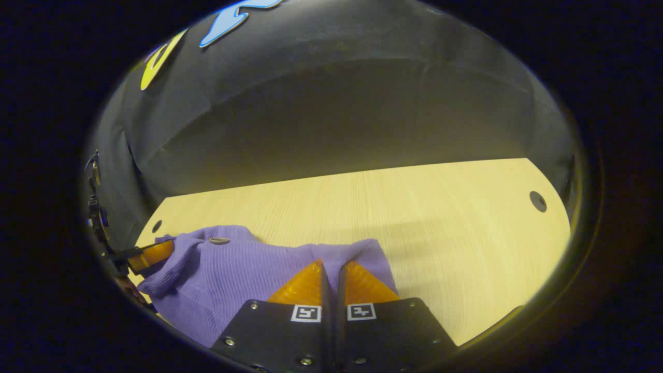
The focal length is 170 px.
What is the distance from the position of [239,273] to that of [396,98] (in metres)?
0.306

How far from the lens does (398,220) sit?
0.599 ft

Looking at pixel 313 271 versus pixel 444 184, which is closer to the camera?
pixel 313 271

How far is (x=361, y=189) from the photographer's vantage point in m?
0.242

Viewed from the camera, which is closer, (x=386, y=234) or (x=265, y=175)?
(x=386, y=234)

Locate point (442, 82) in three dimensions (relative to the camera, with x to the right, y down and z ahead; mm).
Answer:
(163, -181, 153)

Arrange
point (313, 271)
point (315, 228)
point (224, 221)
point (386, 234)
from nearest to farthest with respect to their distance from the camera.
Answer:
point (313, 271)
point (386, 234)
point (315, 228)
point (224, 221)

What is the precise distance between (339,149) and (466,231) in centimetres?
22.7

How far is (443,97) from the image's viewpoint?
0.172 metres

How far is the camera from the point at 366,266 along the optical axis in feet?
0.419

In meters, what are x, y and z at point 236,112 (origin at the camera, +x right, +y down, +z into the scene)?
(-0.155, -0.145, 0.211)

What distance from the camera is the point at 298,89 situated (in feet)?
0.618

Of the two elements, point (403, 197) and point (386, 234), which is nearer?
point (386, 234)

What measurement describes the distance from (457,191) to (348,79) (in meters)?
0.235

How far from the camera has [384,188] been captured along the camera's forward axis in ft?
0.763

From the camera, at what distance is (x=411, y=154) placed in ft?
0.838

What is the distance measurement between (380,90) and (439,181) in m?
0.174

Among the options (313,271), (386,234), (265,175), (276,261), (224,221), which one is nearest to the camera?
(313,271)

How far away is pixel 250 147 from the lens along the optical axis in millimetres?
261

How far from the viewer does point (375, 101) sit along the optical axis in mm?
195

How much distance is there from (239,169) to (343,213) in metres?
0.238

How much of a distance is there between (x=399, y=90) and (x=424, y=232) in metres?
0.211

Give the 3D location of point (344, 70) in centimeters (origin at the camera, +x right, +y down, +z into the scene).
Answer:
(1.6, -17.8, 16.5)
